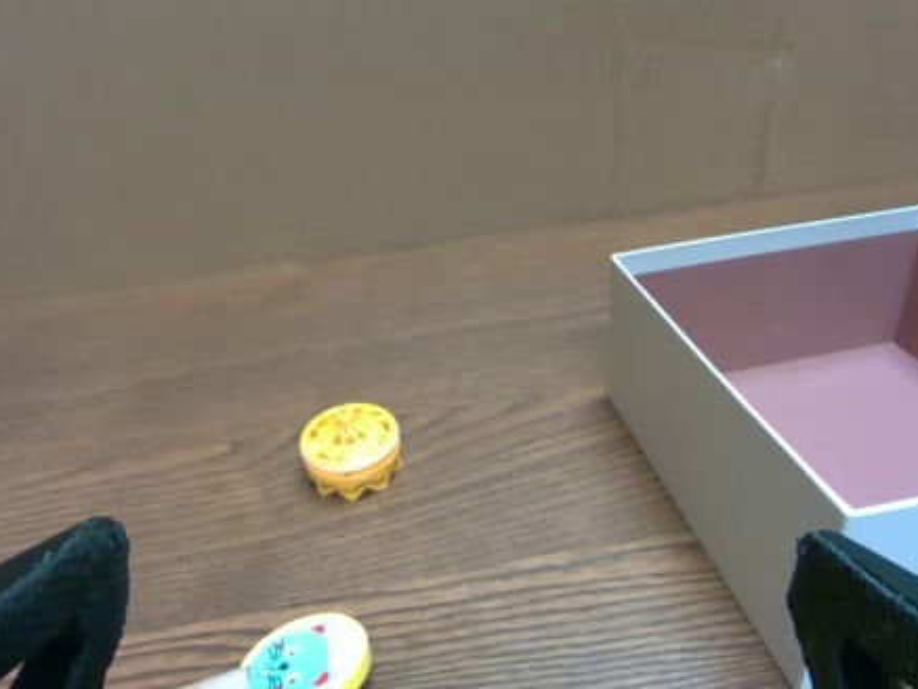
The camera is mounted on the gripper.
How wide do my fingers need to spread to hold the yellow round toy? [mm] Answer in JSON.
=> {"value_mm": 49}
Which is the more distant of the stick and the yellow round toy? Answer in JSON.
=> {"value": "yellow round toy"}
